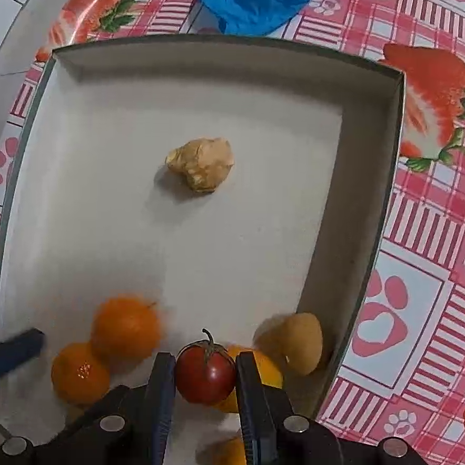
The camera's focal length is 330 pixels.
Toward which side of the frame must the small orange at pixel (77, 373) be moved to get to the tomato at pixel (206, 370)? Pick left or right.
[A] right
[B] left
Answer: A
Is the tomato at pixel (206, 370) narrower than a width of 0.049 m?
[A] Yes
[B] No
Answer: A
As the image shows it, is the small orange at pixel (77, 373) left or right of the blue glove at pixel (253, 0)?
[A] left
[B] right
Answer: A
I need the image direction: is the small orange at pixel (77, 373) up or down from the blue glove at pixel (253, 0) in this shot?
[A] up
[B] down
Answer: B
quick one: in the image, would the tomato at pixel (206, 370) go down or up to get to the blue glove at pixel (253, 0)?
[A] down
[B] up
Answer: B
